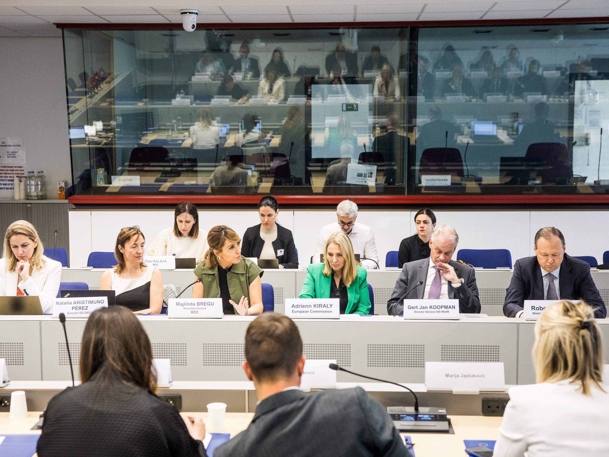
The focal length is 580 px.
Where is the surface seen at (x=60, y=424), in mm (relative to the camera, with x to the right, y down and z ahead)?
(-664, 531, 1575)

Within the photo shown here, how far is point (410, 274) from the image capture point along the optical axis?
13.0 ft

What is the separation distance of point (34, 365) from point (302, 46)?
4.92m

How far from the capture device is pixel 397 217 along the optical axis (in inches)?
261

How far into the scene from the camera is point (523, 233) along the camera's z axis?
6.57 meters

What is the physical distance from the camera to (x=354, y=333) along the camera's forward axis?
296cm

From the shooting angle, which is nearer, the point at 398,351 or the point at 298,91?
the point at 398,351

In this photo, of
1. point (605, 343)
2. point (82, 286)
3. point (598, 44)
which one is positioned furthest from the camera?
point (598, 44)

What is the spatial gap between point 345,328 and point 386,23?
15.2 ft

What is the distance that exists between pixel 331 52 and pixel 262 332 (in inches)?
224

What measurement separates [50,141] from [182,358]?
5.48m

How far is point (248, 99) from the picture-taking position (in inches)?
269

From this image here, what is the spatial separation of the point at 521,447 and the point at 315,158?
5354mm

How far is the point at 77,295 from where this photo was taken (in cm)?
322

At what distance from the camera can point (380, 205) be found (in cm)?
665

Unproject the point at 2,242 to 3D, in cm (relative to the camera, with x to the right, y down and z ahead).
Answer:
(-378, 18, 725)

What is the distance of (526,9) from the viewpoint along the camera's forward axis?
605 centimetres

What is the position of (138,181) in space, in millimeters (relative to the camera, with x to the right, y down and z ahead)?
(-1956, -555, 6830)

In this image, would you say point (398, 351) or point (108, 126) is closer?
point (398, 351)

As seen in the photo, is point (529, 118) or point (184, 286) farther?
point (529, 118)

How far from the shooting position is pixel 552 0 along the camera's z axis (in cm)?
574

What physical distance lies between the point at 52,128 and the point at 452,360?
6324 millimetres

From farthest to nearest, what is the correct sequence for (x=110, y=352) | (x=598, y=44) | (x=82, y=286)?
(x=598, y=44) > (x=82, y=286) > (x=110, y=352)
